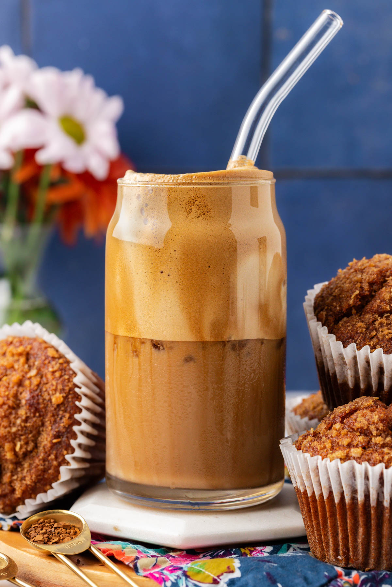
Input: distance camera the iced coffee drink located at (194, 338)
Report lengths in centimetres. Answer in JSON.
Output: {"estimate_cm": 39.8}
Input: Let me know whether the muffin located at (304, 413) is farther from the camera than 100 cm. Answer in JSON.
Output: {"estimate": false}
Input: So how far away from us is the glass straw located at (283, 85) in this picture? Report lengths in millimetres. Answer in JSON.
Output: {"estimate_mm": 426}
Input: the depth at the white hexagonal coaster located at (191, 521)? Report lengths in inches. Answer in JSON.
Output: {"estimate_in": 15.7}
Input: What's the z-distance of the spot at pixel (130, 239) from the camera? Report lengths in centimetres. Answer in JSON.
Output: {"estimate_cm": 40.7}
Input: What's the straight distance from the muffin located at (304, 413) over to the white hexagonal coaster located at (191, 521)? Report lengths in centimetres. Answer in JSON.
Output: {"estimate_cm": 9.2}
